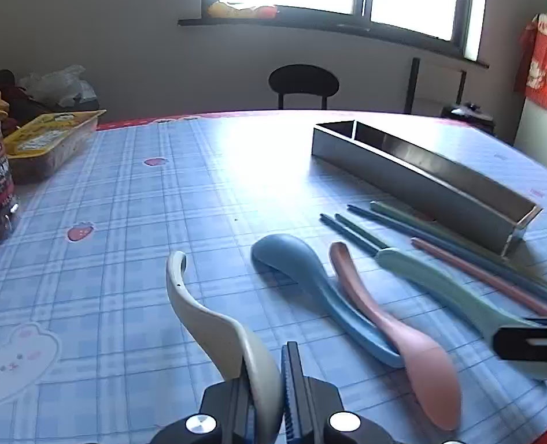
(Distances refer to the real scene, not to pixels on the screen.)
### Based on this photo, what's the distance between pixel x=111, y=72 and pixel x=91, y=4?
The estimated distance from pixel x=91, y=4 to pixel x=111, y=72 is 28.2 cm.

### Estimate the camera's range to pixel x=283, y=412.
Pixel x=283, y=412 has a depth from the camera of 9.2 cm.

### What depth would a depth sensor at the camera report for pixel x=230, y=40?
The distance between the camera and pixel x=230, y=40 comes out to 120.4 cm.

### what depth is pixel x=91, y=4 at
Pixel x=91, y=4 has a depth from the camera of 96.5 cm.

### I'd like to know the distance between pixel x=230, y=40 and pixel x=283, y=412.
Between pixel x=230, y=40 and pixel x=283, y=412, the distance is 134.3 cm.

